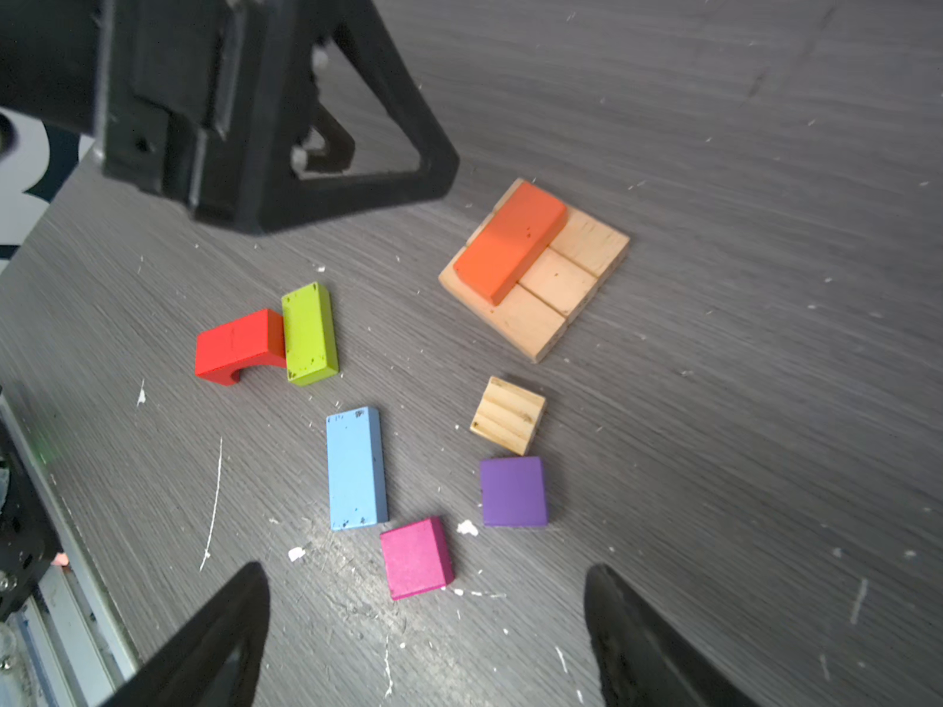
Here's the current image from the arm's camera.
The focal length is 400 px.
Prompt: If a line-scan sensor read this frame column by column starting from the left edge, which would it capture first, the tan cube at 507,416 or the blue block at 358,504?
Response: the blue block

Prompt: If the next step is grabbing the purple cube at 511,477, which way, right or left in the camera image, should the gripper head?
Response: right

Prompt: If the picture were flipped upside down, would the magenta cube at 417,558 be below the orange block at 531,217?
Response: no

Prompt: Suppose you tipped the photo onto its side so its top edge faced right. Which of the orange block at 531,217 or the purple cube at 511,477 would sit nearer the left edge?
Response: the purple cube

Prompt: Suppose the orange block at 531,217 gets towed away from the blue block at 358,504. Which side of the orange block at 531,217 is at the back, right or left?
Response: left

